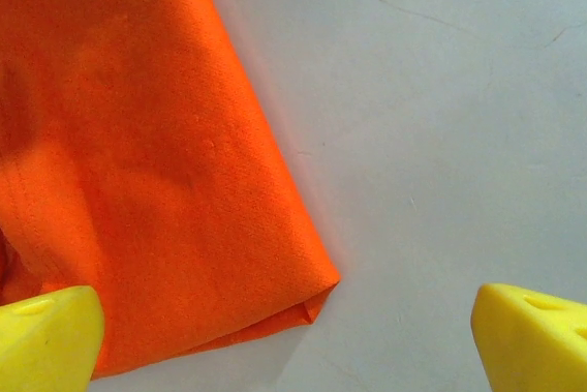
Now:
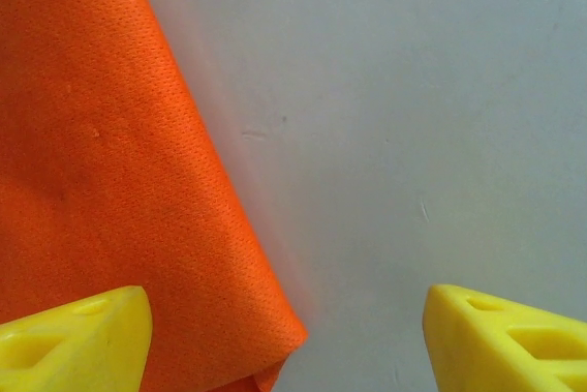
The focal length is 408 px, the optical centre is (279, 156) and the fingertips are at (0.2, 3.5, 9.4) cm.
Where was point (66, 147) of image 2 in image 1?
[194, 153]
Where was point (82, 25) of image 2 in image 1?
[205, 81]
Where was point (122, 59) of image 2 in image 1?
[228, 101]
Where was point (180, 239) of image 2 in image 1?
[260, 208]
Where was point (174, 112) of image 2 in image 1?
[257, 132]
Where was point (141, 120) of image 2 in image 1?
[238, 137]
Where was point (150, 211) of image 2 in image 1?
[242, 191]
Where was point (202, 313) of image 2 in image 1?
[272, 256]
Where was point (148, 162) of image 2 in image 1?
[241, 162]
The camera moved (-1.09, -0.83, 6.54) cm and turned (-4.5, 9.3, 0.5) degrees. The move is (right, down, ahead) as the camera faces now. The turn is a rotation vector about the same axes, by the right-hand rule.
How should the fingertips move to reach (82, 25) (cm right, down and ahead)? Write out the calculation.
In image 1: (205, 81)
Lens distortion: small
Without the rotation = (205, 81) rotated by (4.5, -9.3, -0.5) degrees = (131, 44)
Shift in x = 131 - 82 = 49 px
Pixels from centre = 131 - 279 = -148 px
Depth = (focal length · move right - pixels from centre · move ahead) / shift = (408 · (-1.09) - (-148) · 6.54) / 49 = (-444.72 - (-967.92)) / 49 = 523.2 / 49 = 10.7 cm
Right of the camera = (x - centre x) · depth / focal length = (82 - 279) · 10.7 / 408 = -5.2 cm
Down from the camera = (y - centre y) · depth / focal length = (25 - 156) · 10.7 / 408 = -3.4 cm
Offset = (right, down, depth) - fingertips = (-5.2, -3.4, 10.7) - (0.2, 3.5, 9.4) = (-5.4, -6.9, 1.3) cm
Between the fingers? no
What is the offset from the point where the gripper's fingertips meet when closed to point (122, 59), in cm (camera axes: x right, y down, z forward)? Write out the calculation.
In image 1: (228, 101)
Lens distortion: small
Without the rotation = (228, 101) rotated by (4.5, -9.3, -0.5) degrees = (157, 66)
Shift in x = 157 - 122 = 35 px
Pixels from centre = 157 - 279 = -122 px
Depth = (focal length · move right - pixels from centre · move ahead) / shift = (408 · (-1.09) - (-122) · 6.54) / 35 = (-444.72 - (-797.88)) / 35 = 353.16 / 35 = 10.1 cm
Right of the camera = (x - centre x) · depth / focal length = (122 - 279) · 10.1 / 408 = -3.9 cm
Down from the camera = (y - centre y) · depth / focal length = (59 - 156) · 10.1 / 408 = -2.4 cm
Offset = (right, down, depth) - fingertips = (-3.9, -2.4, 10.1) - (0.2, 3.5, 9.4) = (-4.1, -5.9, 0.7) cm
Between the fingers? no
